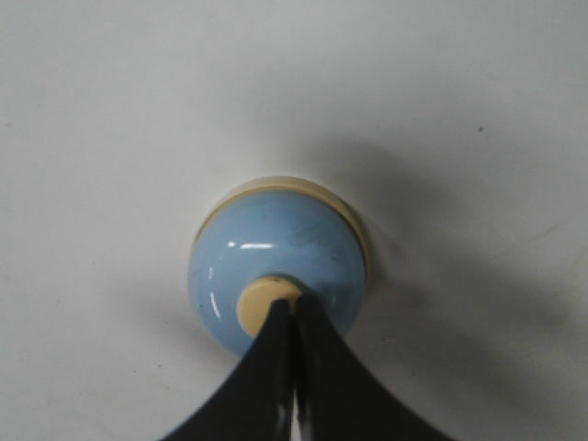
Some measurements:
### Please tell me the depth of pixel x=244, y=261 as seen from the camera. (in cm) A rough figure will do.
13

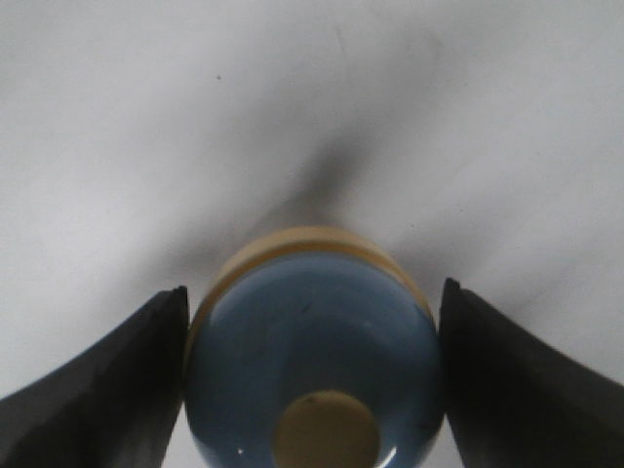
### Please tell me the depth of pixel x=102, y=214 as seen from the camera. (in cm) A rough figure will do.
16

